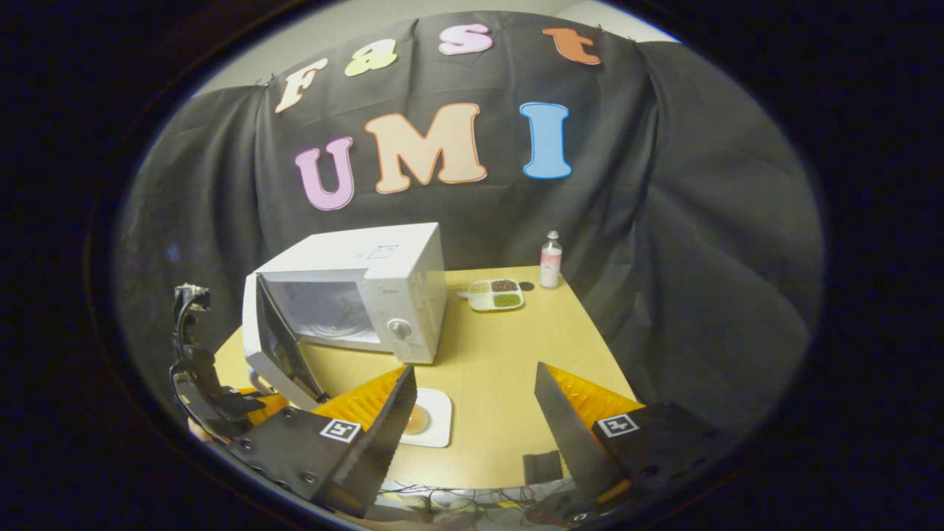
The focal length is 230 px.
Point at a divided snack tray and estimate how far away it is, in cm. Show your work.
Location: (496, 293)
Endpoints: (467, 296), (523, 293)
Size in the image = sqrt((523 - 467)^2 + (296 - 293)^2) = 56 px
True size ≈ 16.1 cm
Distance = focal length * true size / size in the image = 230 * 16.1 / 56 = 66.1 cm
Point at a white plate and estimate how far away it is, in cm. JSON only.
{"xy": [434, 400], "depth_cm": 36.2}
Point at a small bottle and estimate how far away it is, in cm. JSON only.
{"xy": [552, 251], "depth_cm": 61.4}
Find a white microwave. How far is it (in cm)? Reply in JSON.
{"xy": [349, 292], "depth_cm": 64.7}
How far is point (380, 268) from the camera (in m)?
0.36
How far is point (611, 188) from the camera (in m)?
0.65
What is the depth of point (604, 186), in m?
0.64
